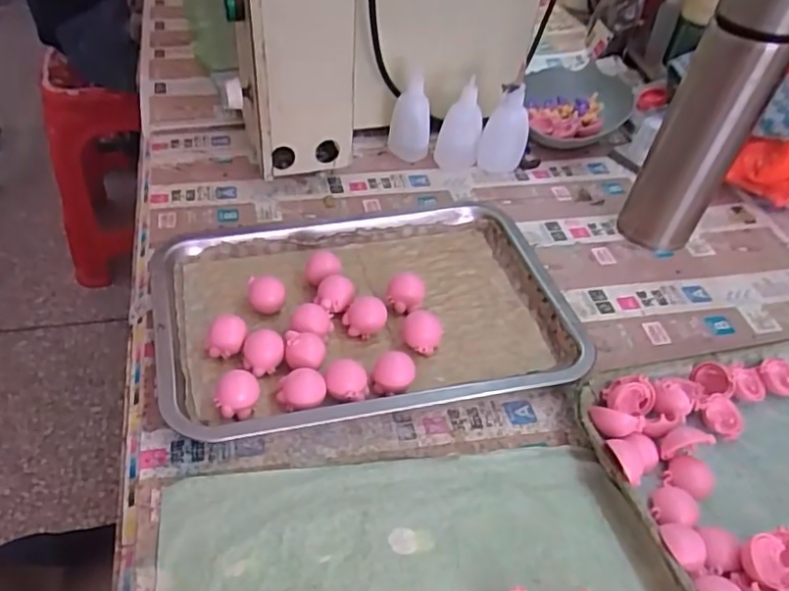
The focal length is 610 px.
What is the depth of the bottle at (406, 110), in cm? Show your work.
Endpoints: (416, 69), (405, 161)
True size ≈ 9.2 cm
Apparent size = √((416 − 405)² + (161 − 69)²) = 93 px
Depth = focal length × true size ÷ apparent size = 610 × 9.2 ÷ 93 = 60.3 cm
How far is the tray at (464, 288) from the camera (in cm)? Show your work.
Endpoints: (153, 363), (563, 294)
True size ≈ 32.1 cm
Apparent size = √((563 − 153)² + (363 − 294)²) = 416 px
Depth = focal length × true size ÷ apparent size = 610 × 32.1 ÷ 416 = 47.1 cm
